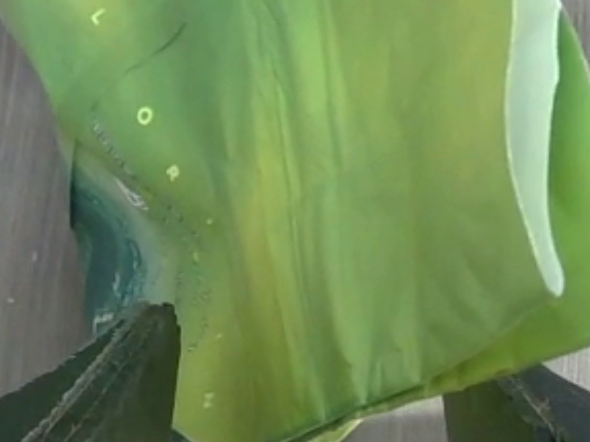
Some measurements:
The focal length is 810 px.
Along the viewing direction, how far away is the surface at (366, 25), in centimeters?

I'd say 11.1 centimeters.

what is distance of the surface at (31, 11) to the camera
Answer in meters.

Roughly 0.193 meters from the viewpoint.

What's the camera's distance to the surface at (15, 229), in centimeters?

The surface at (15, 229) sits about 36.4 centimeters away.

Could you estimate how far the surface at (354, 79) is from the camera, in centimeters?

Maybe 11.3 centimeters.

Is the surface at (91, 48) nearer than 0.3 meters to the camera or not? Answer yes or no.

yes

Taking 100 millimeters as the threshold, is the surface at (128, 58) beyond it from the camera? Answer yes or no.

yes

